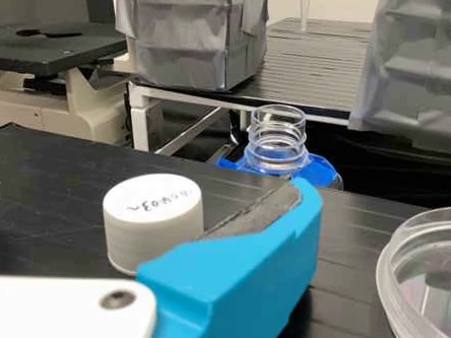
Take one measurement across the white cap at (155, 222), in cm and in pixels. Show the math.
Actual size: about 3.7 cm
Edges: (105, 229), (202, 217)
Apparent size = sqrt((202 - 105)^2 + (229 - 217)^2) = 98 px
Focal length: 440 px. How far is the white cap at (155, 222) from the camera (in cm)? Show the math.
Depth = focal length * actual size / apparent size = 440 * 3.7 / 98 = 16.6 cm
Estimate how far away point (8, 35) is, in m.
0.475
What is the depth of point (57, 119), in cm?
43.8
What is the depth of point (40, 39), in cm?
45.9
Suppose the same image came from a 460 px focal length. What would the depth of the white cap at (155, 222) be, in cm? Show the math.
Depth = focal length * actual size / apparent size = 460 * 3.7 / 98 = 17.4 cm
